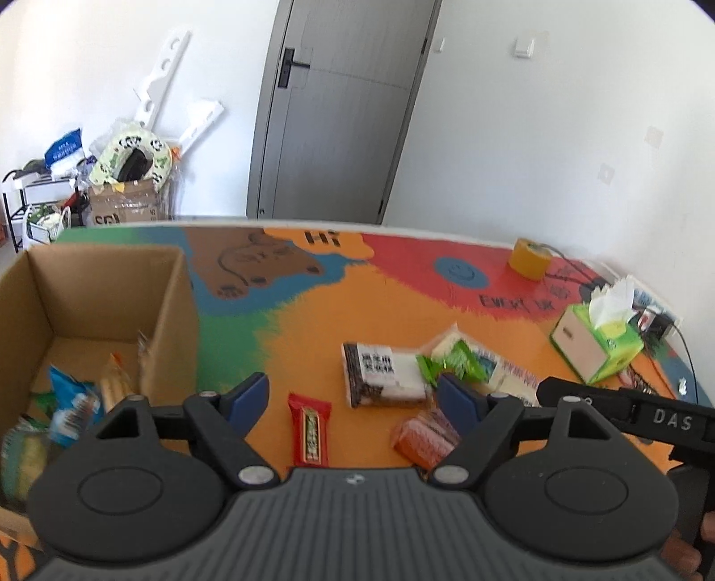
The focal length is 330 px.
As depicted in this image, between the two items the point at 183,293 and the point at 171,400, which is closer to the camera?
the point at 171,400

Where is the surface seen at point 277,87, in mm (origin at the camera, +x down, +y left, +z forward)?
(-1107, 396, 1453)

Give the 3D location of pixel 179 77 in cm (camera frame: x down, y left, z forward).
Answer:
(-112.8, 88.7, 124.0)

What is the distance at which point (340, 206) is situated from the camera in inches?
79.29

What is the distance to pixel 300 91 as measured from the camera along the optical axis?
1505 millimetres

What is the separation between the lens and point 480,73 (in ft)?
3.688

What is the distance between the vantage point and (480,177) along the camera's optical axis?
1.220m

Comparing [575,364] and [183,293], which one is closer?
[183,293]

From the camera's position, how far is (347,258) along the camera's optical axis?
45.5 centimetres

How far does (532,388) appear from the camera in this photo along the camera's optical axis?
0.896 ft

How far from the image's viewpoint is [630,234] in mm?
630

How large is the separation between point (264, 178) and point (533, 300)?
1649 millimetres

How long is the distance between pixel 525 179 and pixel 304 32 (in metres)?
1.316

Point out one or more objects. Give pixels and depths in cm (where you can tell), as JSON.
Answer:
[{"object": "long white packet", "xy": [501, 371], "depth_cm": 28.7}, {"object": "red bar", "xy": [311, 431], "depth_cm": 21.6}, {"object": "orange wafer", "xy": [422, 440], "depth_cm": 22.4}, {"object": "green packet", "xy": [452, 364]}, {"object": "black-and-white packet", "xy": [382, 373], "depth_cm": 25.8}, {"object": "cardboard box", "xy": [107, 277], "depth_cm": 20.4}]

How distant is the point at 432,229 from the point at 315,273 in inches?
50.67

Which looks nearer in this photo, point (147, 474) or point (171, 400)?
point (147, 474)

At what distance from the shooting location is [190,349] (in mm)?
212

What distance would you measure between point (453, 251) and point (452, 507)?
0.542 metres
